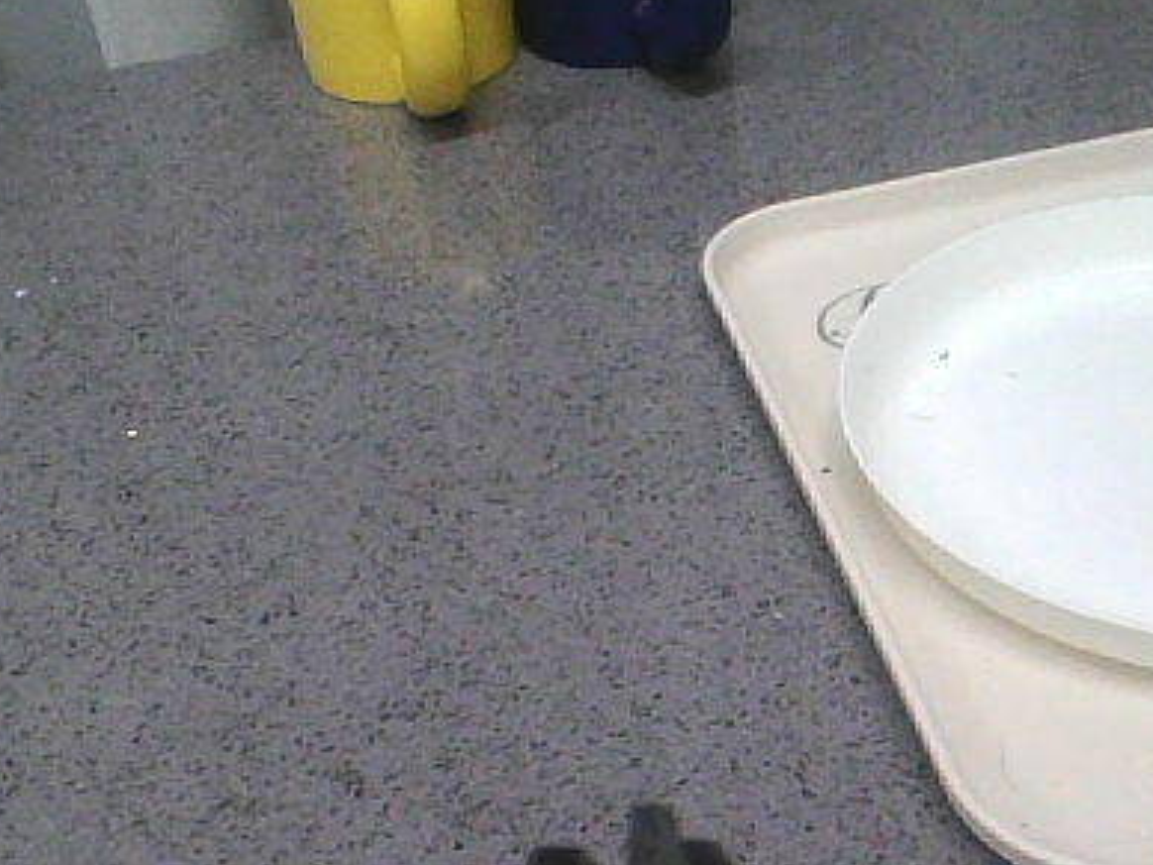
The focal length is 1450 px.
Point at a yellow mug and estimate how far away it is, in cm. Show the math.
Location: (411, 37)
Opposite edges: (301, 40), (515, 40)
Apparent span = 515 - 301 = 214 px
True span ≈ 8.4 cm
Depth = focal length · true span / apparent span = 1450 · 8.4 / 214 = 56.9 cm
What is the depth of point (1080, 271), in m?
0.421
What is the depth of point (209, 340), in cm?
45.9
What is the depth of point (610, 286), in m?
0.458
